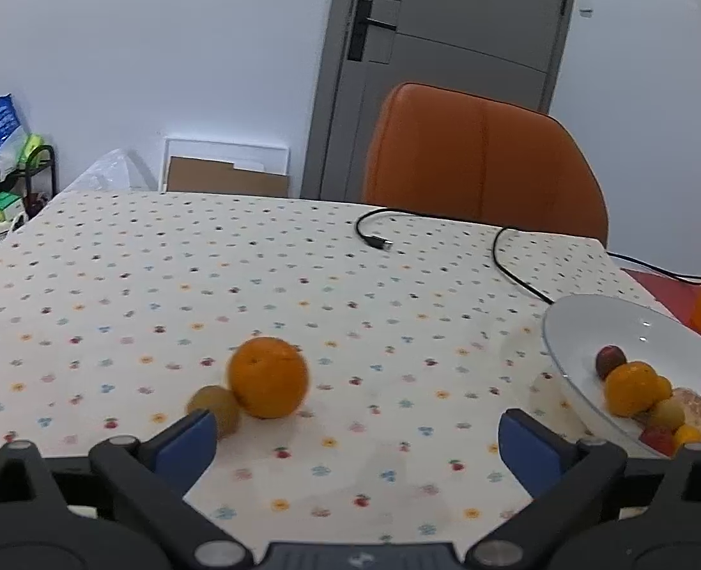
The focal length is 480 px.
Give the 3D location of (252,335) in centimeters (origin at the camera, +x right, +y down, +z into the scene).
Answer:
(-6.3, 3.2, 30.0)

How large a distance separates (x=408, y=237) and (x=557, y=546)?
443 mm

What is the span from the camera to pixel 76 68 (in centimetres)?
140.1

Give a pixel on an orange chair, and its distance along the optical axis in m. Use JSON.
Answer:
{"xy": [484, 163], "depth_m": 0.737}

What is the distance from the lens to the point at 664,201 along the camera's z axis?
3.412 ft

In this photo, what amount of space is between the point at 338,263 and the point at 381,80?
4.428ft

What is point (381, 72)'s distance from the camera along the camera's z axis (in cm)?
154.4

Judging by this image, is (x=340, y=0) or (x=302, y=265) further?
(x=340, y=0)

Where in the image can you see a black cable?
(505, 270)

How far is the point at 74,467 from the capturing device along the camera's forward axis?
0.274 ft

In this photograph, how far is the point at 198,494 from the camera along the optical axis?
186mm

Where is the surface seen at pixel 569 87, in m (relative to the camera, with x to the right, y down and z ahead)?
(0.792, -0.727, 1.496)

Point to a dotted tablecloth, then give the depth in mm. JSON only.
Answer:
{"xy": [123, 285], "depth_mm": 324}

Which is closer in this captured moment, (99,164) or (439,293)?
(439,293)

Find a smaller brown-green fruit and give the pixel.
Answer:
(215,407)

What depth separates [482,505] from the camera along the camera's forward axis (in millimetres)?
202

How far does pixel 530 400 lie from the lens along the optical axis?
0.28m

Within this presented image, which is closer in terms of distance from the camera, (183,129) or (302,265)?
(302,265)

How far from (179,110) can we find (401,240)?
1.38 metres

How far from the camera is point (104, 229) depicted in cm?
40.2

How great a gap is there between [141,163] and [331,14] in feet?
2.84
